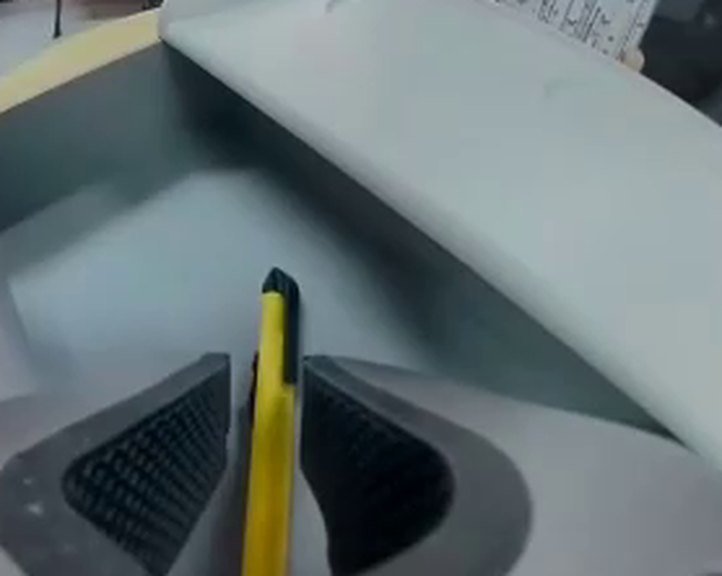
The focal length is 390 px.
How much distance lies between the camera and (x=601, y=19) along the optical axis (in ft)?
0.698

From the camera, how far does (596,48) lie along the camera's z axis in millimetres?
225

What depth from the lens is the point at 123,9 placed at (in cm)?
145.1

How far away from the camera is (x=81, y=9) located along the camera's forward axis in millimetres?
1399
